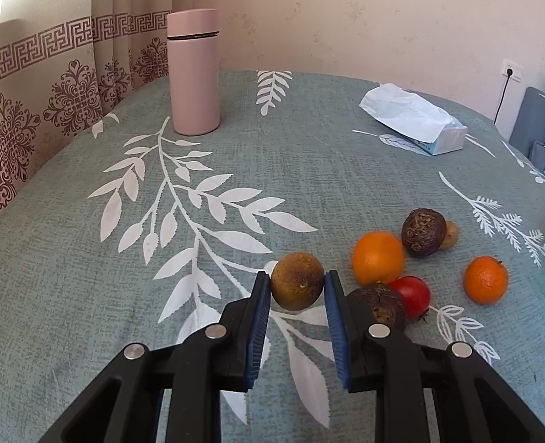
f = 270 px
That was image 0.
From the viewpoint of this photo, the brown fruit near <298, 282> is 0.116 meters away.
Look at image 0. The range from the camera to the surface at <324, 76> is 0.465 meters.
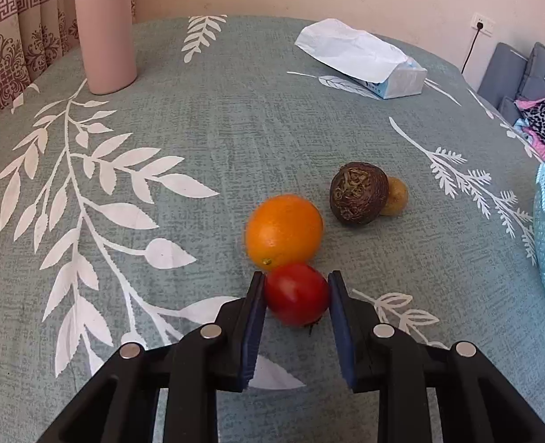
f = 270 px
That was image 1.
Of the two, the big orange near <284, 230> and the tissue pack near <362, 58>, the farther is the tissue pack.
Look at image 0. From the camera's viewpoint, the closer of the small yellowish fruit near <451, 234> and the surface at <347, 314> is the surface at <347, 314>.
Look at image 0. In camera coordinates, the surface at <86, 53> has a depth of 0.313 meters.
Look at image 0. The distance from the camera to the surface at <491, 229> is 0.222 meters.
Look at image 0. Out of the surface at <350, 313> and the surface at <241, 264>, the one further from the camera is the surface at <241, 264>.
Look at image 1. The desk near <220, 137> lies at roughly 0.205 meters from the camera.
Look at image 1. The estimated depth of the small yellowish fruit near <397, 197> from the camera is 0.161 meters.
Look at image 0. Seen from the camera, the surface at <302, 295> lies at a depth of 0.116 meters.
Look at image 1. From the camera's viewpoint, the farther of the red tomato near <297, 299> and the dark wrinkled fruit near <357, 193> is the dark wrinkled fruit.
